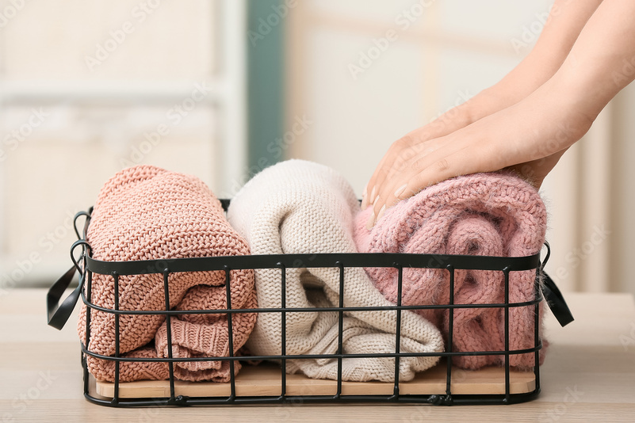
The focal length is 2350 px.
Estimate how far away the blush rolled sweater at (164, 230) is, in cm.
193.9
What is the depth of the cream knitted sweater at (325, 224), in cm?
195.1
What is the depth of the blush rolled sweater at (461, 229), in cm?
195.1
